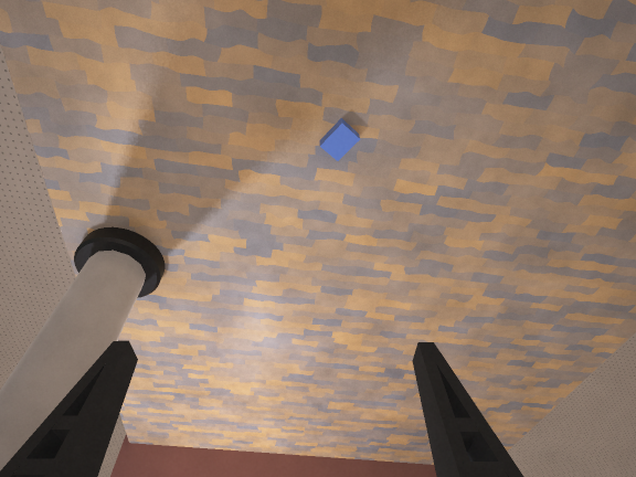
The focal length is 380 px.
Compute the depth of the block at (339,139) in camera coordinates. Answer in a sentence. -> From the viewpoint of this photo, the block at (339,139) is 12.8 inches away.
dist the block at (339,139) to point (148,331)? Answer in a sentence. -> The 3D distance between the block at (339,139) and point (148,331) comes to 14.3 inches.
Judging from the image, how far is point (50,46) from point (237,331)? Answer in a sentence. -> Point (237,331) lies at a distance from point (50,46) of about 14.1 inches.
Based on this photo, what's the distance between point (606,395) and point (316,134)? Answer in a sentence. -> distance from point (606,395) to point (316,134) is roughly 100.1 inches
